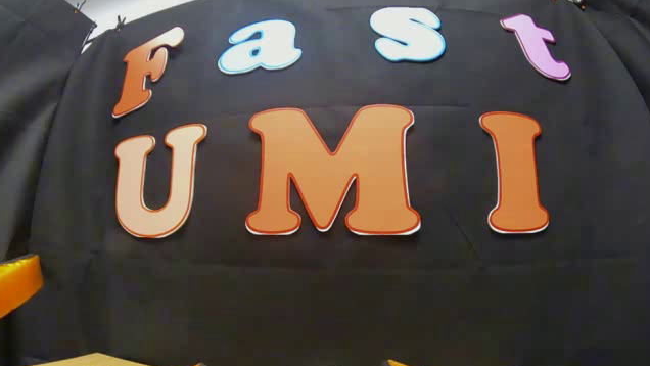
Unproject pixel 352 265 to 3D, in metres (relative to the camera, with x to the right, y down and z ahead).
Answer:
(0.058, 0.188, 0.672)

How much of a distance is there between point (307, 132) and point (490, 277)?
53.1 cm

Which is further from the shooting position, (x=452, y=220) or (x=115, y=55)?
(x=115, y=55)

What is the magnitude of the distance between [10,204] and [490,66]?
1307mm

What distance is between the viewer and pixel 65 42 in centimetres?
76.9

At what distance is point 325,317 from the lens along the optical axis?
654 millimetres

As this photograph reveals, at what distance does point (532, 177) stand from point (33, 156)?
49.95 inches

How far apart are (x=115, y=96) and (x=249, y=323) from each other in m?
0.83

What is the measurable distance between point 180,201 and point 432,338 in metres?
0.69

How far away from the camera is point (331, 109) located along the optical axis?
2.497 ft

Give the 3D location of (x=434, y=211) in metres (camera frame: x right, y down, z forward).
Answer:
(0.229, 0.057, 0.674)

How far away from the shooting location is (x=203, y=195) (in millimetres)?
762

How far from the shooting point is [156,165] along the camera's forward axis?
806 mm

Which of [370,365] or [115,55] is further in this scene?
[115,55]

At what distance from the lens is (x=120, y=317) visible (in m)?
0.69

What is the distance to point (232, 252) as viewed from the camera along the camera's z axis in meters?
0.72

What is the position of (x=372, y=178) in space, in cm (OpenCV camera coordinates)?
(10.0, -1.4, 70.6)

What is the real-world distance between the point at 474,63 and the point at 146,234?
3.118ft

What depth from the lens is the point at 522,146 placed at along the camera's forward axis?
0.67m

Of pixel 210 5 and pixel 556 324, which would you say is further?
pixel 210 5

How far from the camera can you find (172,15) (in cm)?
93.2
